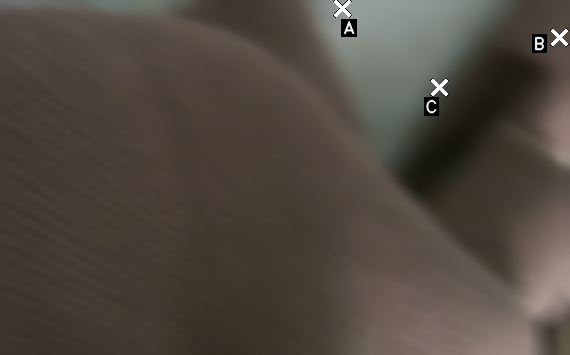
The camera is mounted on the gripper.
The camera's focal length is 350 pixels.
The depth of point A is 0.089 m.
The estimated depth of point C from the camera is 0.121 m.
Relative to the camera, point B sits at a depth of 0.120 m.
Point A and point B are 0.076 m apart.
